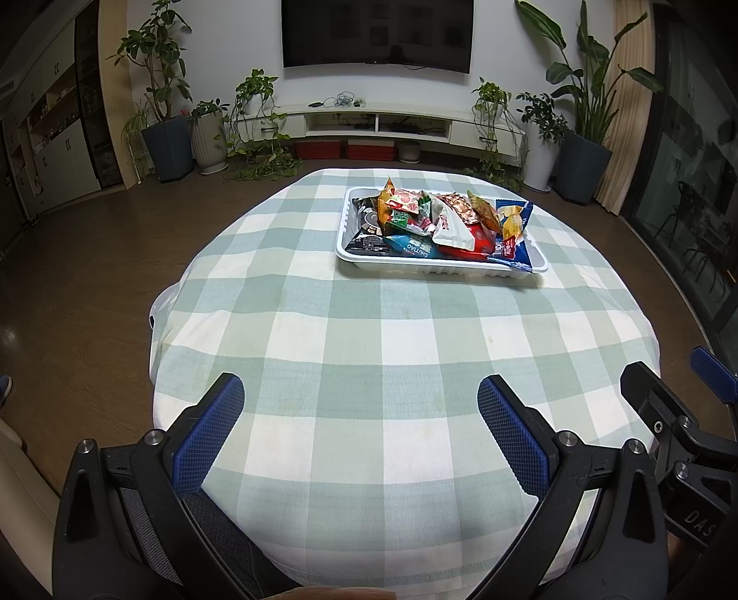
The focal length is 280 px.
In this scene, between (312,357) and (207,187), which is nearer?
(312,357)

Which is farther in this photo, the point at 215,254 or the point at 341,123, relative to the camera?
the point at 341,123

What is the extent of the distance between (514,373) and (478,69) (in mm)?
2232

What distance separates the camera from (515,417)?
2.90 inches

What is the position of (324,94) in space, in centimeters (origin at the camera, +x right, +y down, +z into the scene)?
(-27.5, -150.5, 174.0)

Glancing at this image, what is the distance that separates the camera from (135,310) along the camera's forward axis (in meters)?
0.94

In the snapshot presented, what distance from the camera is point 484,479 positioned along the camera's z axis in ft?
0.56

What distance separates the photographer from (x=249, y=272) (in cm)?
33.0

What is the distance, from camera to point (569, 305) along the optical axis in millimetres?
302

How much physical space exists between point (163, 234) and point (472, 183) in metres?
1.57

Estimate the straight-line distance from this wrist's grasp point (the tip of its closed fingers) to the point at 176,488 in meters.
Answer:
0.10

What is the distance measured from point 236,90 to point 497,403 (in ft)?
7.40

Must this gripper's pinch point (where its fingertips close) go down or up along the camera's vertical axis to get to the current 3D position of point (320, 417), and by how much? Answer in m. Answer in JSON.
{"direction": "down", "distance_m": 0.064}

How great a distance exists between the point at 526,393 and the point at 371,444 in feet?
0.50

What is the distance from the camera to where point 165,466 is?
52 millimetres

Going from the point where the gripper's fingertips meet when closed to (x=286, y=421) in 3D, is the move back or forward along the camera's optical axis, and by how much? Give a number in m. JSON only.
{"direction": "forward", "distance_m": 0.079}

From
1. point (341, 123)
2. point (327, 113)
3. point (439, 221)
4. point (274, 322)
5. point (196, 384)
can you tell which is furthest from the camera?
point (341, 123)

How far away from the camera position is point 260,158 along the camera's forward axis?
71.60 inches

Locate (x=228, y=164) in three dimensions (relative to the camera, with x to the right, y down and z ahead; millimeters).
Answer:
(-1063, -1053, 1941)

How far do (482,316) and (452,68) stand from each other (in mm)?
2105

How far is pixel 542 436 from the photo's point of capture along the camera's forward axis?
0.06m

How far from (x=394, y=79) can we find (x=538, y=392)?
2.19 m

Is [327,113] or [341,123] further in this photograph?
[341,123]

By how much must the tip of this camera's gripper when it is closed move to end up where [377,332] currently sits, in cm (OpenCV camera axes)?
(1.7, 0.1, 14.6)

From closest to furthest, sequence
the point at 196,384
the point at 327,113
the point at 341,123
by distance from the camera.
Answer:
the point at 196,384
the point at 327,113
the point at 341,123

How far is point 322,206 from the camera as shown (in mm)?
452

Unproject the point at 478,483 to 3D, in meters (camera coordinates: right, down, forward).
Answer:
(0.090, 0.144, 0.170)
